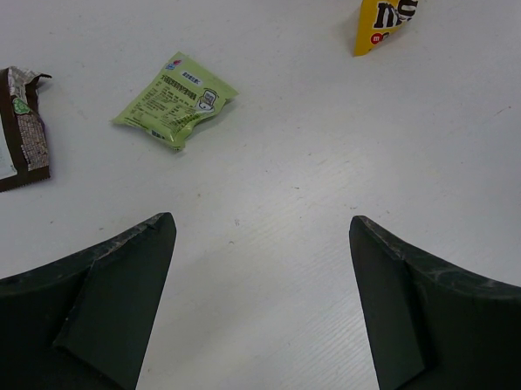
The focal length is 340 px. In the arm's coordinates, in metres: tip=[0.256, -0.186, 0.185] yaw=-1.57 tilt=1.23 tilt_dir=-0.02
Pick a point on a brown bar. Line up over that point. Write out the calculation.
Brown bar: pixel (23, 128)
Spot straight below the gripper: (259, 266)
Gap right in the picture ~ -0.226 m
Gap up in the picture ~ 0.122 m
Picture right, in the arm's axes = (cos(yaw), sin(yaw)) = (cos(-1.57), sin(-1.57)) = (0.001, -1.000)
Picture up, in the arm's axes = (-sin(yaw), cos(yaw)) = (1.000, 0.001)
Move = gap right * picture right + gap up * picture up = -0.226 * (0.001, -1.000) + 0.122 * (1.000, 0.001) = (0.122, 0.226) m
Target = tip + move = (0.256, -0.186) + (0.122, 0.226) = (0.378, 0.040) m
Distance to move = sqrt(0.122**2 + 0.226**2) = 0.257 m
Lined up before the move (within 0.02 m)? 0.257 >= 0.02, so no
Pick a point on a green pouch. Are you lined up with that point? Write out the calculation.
Green pouch: pixel (175, 99)
Spot straight below the gripper: (259, 266)
Gap right in the picture ~ -0.089 m
Gap up in the picture ~ 0.165 m
Picture right, in the arm's axes = (cos(yaw), sin(yaw)) = (cos(-1.57), sin(-1.57)) = (0.001, -1.000)
Picture up, in the arm's axes = (-sin(yaw), cos(yaw)) = (1.000, 0.001)
Move = gap right * picture right + gap up * picture up = -0.089 * (0.001, -1.000) + 0.165 * (1.000, 0.001) = (0.165, 0.089) m
Target = tip + move = (0.256, -0.186) + (0.165, 0.089) = (0.421, -0.097) m
Distance to move = sqrt(0.165**2 + 0.089**2) = 0.187 m
Lined up (within 0.02 m)? 0.187 >= 0.02, so no
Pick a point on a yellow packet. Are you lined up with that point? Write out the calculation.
Yellow packet: pixel (387, 12)
Spot straight below the gripper: (259, 266)
Gap right in the picture ~ 0.127 m
Gap up in the picture ~ 0.250 m
Picture right, in the arm's axes = (cos(yaw), sin(yaw)) = (cos(-1.57), sin(-1.57)) = (0.001, -1.000)
Picture up, in the arm's axes = (-sin(yaw), cos(yaw)) = (1.000, 0.001)
Move = gap right * picture right + gap up * picture up = 0.127 * (0.001, -1.000) + 0.250 * (1.000, 0.001) = (0.250, -0.127) m
Target = tip + move = (0.256, -0.186) + (0.250, -0.127) = (0.506, -0.313) m
Distance to move = sqrt(0.250**2 + (-0.127)**2) = 0.280 m
Lined up (within 0.02 m)? 0.280 >= 0.02, so no
